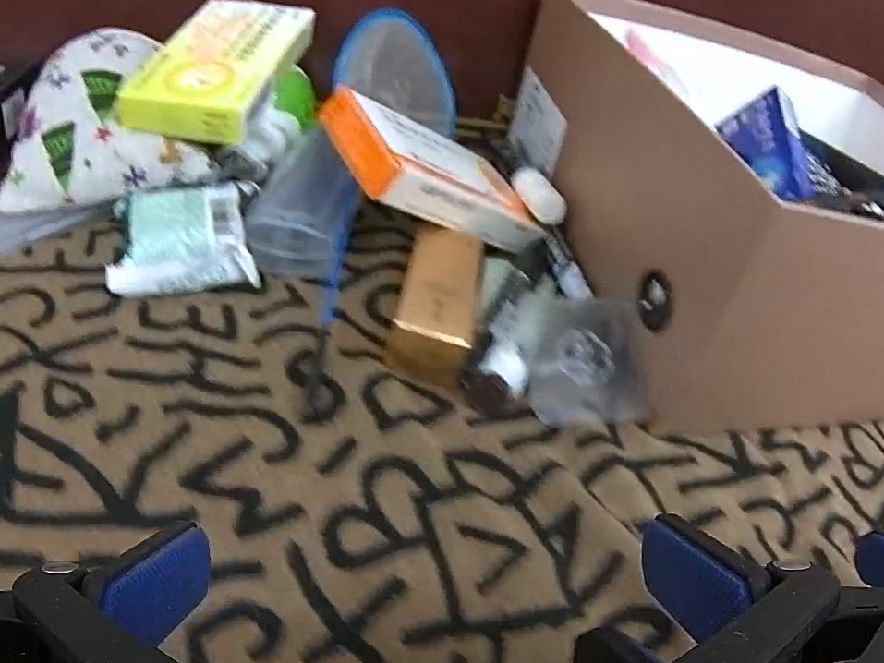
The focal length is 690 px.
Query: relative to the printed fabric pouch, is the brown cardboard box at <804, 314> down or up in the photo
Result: Down
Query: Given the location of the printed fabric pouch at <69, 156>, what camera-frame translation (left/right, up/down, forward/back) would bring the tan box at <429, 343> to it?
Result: 17.5 cm left / 9.3 cm up / 2.7 cm forward
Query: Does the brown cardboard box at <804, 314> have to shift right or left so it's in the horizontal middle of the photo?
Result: Left
